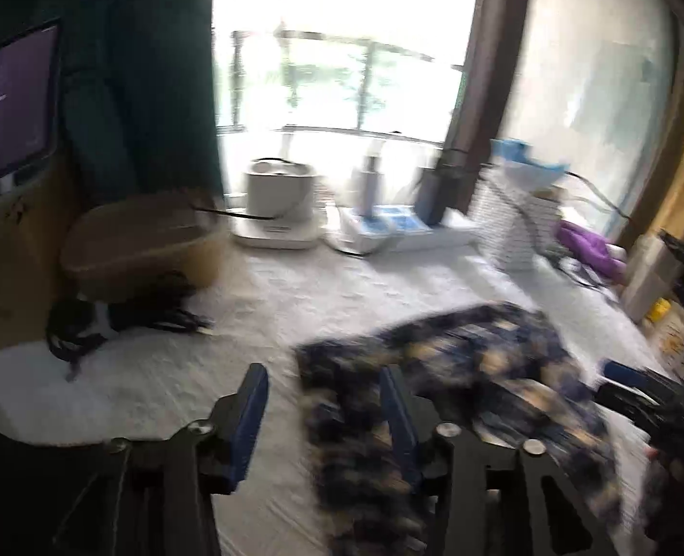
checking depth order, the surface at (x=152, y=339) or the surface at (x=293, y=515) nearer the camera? the surface at (x=293, y=515)
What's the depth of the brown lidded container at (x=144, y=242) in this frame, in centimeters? about 21 centimeters
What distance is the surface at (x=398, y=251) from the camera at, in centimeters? about 35 centimeters
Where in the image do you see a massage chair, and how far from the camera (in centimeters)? not in view
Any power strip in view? yes
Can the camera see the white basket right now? yes
